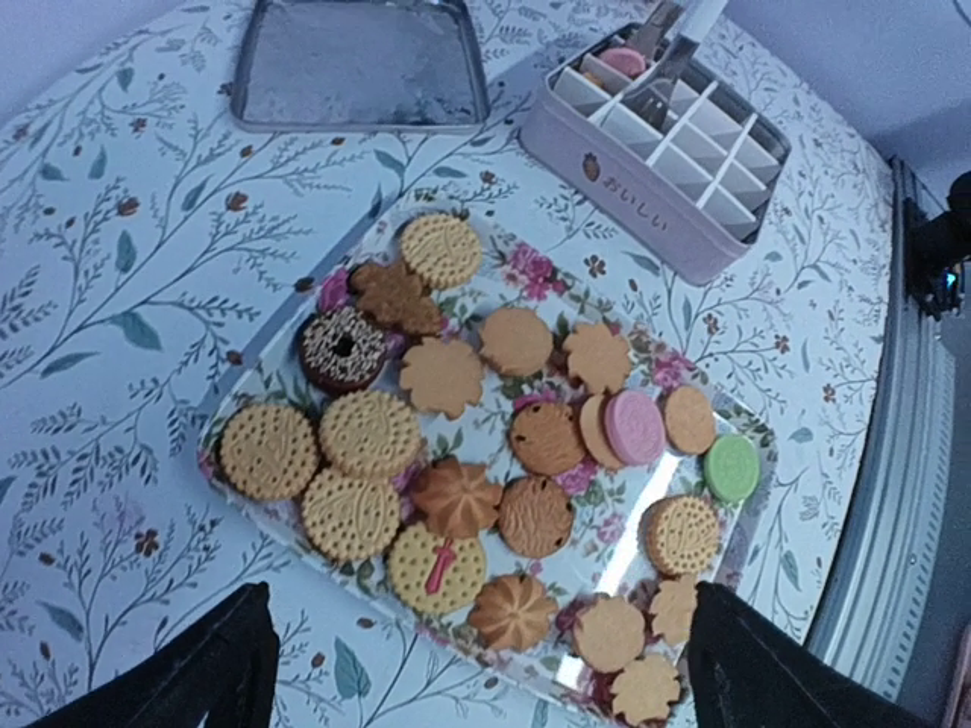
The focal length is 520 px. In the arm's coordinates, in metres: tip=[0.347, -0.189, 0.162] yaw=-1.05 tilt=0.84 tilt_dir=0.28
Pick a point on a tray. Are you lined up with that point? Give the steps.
Tray: pixel (325, 64)
Going straight down, the gripper lands at: (403, 574)
Gap right in the image ≈ -0.081 m
Gap up in the image ≈ 0.341 m
Image right, in the arm's axes = (cos(yaw), sin(yaw)) = (cos(-1.05), sin(-1.05)) = (0.498, -0.867)
Image up, in the arm's axes = (-sin(yaw), cos(yaw)) = (0.867, 0.498)
Move = gap right × image right + gap up × image up = -0.081 × (0.498, -0.867) + 0.341 × (0.867, 0.498) = (0.255, 0.240) m
Target = tip + move = (0.347, -0.189) + (0.255, 0.240) = (0.602, 0.051) m
Distance to move = √(0.255² + 0.240²) = 0.350 m
Lined up (within 0.02 m)? 0.350 ≥ 0.02, so no
